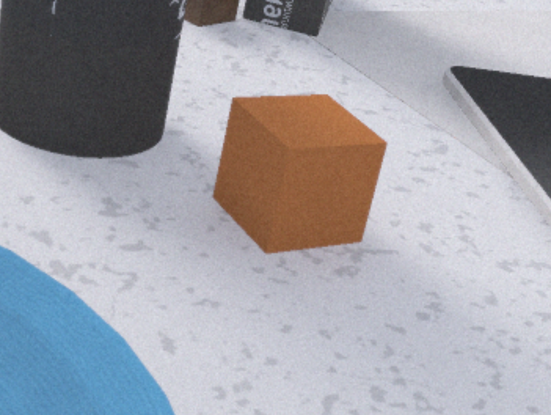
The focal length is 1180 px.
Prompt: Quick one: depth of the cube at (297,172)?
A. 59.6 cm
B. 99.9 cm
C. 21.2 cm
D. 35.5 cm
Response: D

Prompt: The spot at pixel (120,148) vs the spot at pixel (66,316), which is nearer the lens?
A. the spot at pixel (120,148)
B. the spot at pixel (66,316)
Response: B

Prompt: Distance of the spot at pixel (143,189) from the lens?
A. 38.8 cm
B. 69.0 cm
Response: A

